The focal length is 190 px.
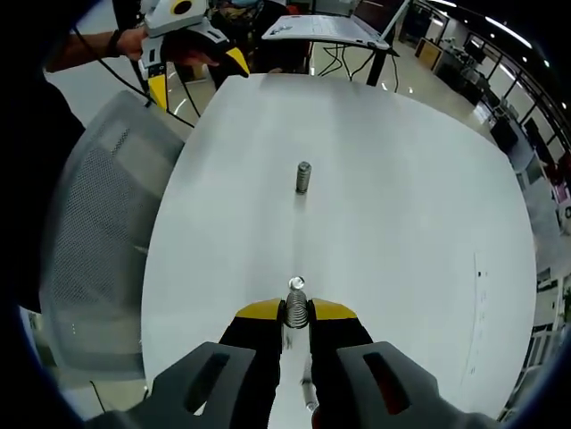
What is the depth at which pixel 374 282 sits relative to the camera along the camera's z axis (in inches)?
8.59

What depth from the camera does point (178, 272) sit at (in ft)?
0.70

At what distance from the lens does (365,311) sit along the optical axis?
20.5 cm

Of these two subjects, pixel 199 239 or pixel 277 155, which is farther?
pixel 277 155

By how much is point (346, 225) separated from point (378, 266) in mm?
71

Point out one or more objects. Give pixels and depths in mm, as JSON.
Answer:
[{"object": "bare upright metal pin", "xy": [296, 284], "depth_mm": 162}, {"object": "small spring", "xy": [296, 306], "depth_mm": 113}]

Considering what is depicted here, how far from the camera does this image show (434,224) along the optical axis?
0.25 metres

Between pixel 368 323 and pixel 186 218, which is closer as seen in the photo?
pixel 368 323

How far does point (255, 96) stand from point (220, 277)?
36.6 cm

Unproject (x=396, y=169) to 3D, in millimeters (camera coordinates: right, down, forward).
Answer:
(181, -85, 286)

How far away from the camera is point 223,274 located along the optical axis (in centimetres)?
21.7

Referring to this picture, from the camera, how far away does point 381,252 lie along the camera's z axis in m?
0.23

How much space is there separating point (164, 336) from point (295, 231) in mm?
242

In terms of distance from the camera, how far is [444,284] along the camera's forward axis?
0.704 feet

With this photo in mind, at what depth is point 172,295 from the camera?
0.20 m

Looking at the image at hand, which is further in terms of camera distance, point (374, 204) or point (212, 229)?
point (374, 204)

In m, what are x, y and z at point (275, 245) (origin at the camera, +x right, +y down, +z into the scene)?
(-0.021, 0.033, 0.233)

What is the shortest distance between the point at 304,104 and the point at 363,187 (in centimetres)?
21.6
